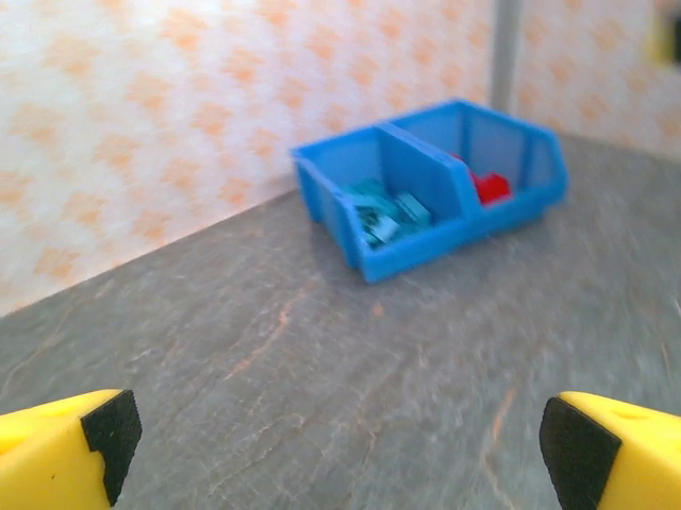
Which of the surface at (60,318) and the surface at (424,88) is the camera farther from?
The surface at (424,88)
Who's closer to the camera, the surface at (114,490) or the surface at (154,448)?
The surface at (114,490)
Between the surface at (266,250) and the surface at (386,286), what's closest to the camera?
The surface at (386,286)
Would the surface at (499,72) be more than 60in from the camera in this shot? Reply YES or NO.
NO
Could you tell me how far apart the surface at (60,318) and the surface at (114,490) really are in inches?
23.0in
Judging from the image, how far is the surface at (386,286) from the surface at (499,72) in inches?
25.5in
